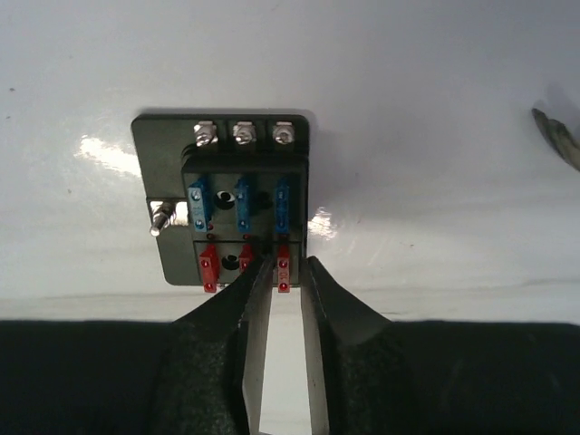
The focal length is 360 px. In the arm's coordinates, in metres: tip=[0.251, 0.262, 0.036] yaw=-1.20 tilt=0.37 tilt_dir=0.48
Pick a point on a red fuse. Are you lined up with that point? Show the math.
Red fuse: at (208, 258)
Going straight down, the gripper lands at: (279, 263)
Offset right in the image ≈ -0.029 m
Offset up in the image ≈ 0.004 m
Image right, in the arm's axes = (cos(yaw), sin(yaw)) = (cos(-1.20), sin(-1.20)) = (0.362, -0.932)
Image up, in the arm's axes = (-sin(yaw), cos(yaw)) = (0.932, 0.362)
Move = offset right × image right + offset up × image up = -0.029 × (0.362, -0.932) + 0.004 × (0.932, 0.362) = (-0.007, 0.028) m
New position = tip + move = (0.251, 0.262) + (-0.007, 0.028) = (0.244, 0.290) m
Length of the move = √((-0.007)² + 0.028²) = 0.029 m
Lined up (within 0.02 m)? 0.029 ≥ 0.02, so no
